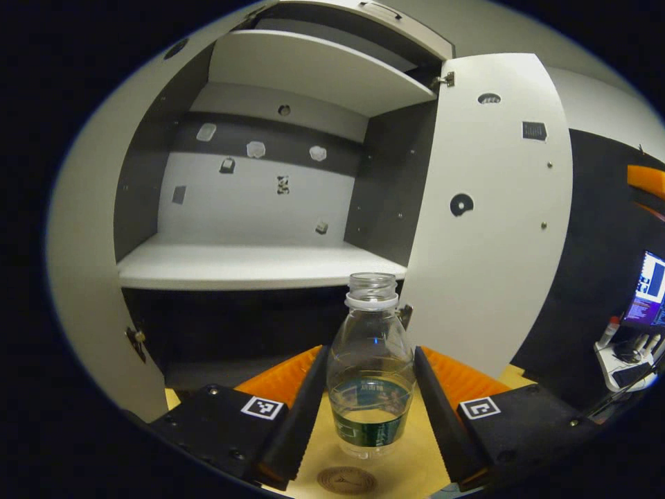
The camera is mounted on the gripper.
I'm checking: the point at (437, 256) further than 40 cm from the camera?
nope
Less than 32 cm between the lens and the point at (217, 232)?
nope
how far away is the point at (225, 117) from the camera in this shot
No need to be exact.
It's roughly 37 cm from the lens.
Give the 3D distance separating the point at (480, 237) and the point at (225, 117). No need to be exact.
That's roughly 57 cm.
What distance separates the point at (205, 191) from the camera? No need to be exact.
I'd say 42 cm.
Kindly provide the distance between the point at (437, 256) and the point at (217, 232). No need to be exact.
Estimated: 46 cm.
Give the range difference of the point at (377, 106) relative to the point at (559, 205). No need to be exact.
Depth difference is 30 cm.
